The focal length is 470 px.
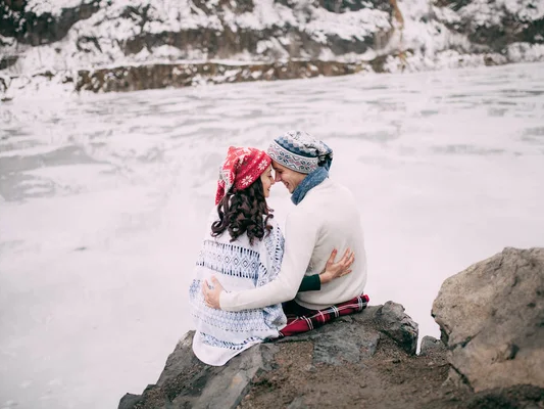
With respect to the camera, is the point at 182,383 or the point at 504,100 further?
the point at 504,100

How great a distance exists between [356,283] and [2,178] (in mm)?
6785

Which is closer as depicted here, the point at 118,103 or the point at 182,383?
the point at 182,383

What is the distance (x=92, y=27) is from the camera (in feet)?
83.1

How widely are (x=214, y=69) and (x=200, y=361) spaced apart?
23.2 metres

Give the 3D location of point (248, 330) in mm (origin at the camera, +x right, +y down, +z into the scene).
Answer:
(-117, 632, 2367)

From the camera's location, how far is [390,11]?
29242 millimetres

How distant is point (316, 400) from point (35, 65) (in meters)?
26.7

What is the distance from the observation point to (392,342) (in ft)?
8.06

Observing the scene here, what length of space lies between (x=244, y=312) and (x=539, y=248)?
4.56ft

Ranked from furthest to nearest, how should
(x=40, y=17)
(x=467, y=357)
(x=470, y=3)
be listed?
(x=470, y=3) → (x=40, y=17) → (x=467, y=357)

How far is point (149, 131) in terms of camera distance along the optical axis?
10.8m

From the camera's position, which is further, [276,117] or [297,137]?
[276,117]

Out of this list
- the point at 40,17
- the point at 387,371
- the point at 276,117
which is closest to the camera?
the point at 387,371

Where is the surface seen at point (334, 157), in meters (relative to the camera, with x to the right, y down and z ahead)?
(1.00, -0.75, 7.57)

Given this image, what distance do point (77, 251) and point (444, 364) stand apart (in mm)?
3881

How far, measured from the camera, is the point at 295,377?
84.6 inches

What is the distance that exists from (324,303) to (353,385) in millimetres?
524

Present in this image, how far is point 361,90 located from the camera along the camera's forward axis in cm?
1706

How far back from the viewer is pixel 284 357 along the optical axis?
90.3 inches

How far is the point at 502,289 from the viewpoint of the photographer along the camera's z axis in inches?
78.7

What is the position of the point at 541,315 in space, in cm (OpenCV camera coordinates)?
(103, 42, 179)

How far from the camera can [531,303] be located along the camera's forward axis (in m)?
1.85
